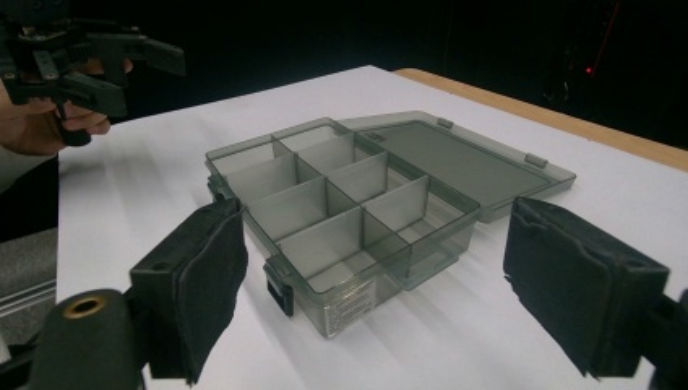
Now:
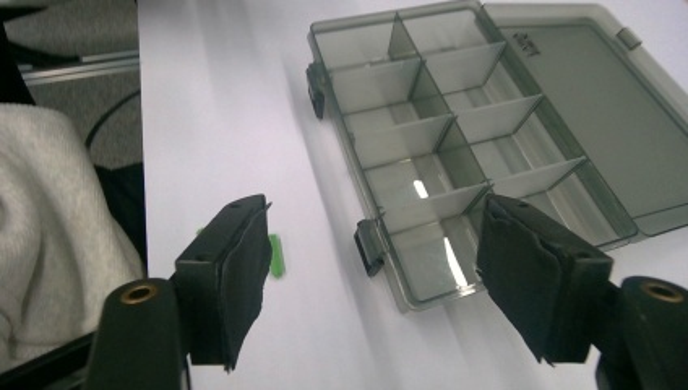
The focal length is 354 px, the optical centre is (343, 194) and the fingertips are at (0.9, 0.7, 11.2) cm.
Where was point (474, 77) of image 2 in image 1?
[343, 162]
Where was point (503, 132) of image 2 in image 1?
[377, 190]
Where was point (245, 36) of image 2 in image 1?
[156, 183]
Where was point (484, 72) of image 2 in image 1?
[349, 157]
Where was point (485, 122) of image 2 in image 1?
[356, 181]
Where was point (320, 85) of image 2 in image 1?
[218, 187]
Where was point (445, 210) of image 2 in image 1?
[341, 245]
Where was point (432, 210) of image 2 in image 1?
[328, 245]
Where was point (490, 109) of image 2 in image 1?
[352, 168]
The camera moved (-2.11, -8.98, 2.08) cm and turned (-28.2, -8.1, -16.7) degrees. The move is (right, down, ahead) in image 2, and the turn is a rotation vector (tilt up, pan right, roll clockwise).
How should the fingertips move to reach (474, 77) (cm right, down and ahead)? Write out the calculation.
Same point in image 1: (343, 162)
Lens distortion: small
Corrected for the turn = (343, 162) rotated by (28.2, 8.1, 16.7) degrees = (439, -28)
Shift in y = -28 − 77 = -105 px
Pixels from centre = -28 − 194 = -222 px
Depth = (focal length × move down − pixels from centre × move ahead) / shift = (354 × (-8.98) − (-222) × 2.08) / (-105) = (-3178.92 − (-461.76)) / (-105) = -2717.16 / (-105) = 25.9 cm
Right of the camera ≈ 9.7 cm
Down from the camera ≈ -8.7 cm
Offset = (right, down, depth) − fingertips = (9.7, -8.7, 25.9) − (0.9, 0.7, 11.2) = (8.8, -9.4, 14.7) cm
Between the fingers? no
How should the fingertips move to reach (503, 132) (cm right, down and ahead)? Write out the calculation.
Same point in image 1: (377, 190)
Lens distortion: small
Corrected for the turn = (377, 190) rotated by (28.2, 8.1, 16.7) degrees = (465, 20)
Shift in y = 20 − 132 = -112 px
Pixels from centre = 20 − 194 = -174 px
Depth = (focal length × move down − pixels from centre × move ahead) / shift = (354 × (-8.98) − (-174) × 2.08) / (-112) = (-3178.92 − (-361.92)) / (-112) = -2817 / (-112) = 25.2 cm
Right of the camera = (x − centre x) × depth / focal length = (503 − 343) × 25.2 / 354 = 11.4 cm
Down from the camera = (y − centre y) × depth / focal length = (132 − 194) × 25.2 / 354 = -4.4 cm
Offset = (right, down, depth) − fingertips = (11.4, -4.4, 25.2) − (0.9, 0.7, 11.2) = (10.5, -5.1, 14.0) cm
Between the fingers? no
